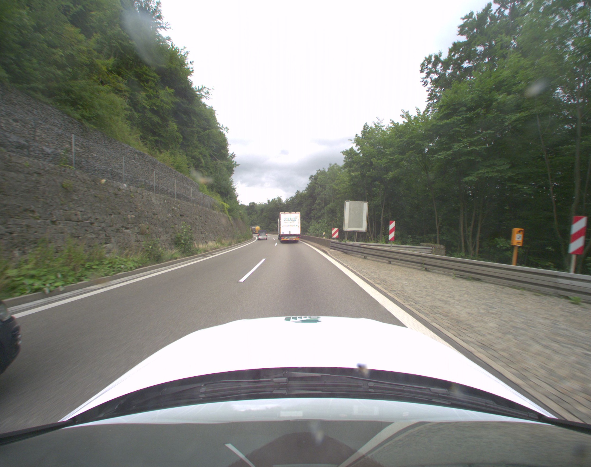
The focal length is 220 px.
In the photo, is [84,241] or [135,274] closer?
[84,241]

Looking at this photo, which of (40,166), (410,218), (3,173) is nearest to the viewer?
(3,173)

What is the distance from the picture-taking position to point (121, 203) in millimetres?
10035

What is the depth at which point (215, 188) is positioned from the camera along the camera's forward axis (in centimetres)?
3293

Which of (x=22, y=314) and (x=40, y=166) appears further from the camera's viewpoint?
(x=40, y=166)

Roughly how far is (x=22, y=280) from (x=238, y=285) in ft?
16.6

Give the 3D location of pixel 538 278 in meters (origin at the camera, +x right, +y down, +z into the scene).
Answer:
(6.87, 1.31, 6.36)

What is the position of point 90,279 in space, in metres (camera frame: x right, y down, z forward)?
(-6.30, 1.42, 6.66)

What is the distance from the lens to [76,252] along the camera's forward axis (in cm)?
679

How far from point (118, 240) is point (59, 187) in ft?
8.66

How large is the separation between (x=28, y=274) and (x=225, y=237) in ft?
65.1

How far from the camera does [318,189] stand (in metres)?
61.0

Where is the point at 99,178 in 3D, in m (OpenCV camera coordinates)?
(-9.10, -2.42, 10.07)

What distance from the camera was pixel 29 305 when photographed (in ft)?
16.5

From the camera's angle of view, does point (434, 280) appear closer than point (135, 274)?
Yes

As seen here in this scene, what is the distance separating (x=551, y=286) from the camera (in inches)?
244

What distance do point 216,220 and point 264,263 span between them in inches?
580

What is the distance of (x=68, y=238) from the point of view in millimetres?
7313

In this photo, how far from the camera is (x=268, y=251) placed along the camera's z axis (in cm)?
1720

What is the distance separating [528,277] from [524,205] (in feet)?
48.4

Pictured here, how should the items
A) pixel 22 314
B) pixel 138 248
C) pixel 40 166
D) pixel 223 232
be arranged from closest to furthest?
pixel 22 314 < pixel 40 166 < pixel 138 248 < pixel 223 232

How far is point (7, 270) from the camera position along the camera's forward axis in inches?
213

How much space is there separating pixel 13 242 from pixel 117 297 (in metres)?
3.29
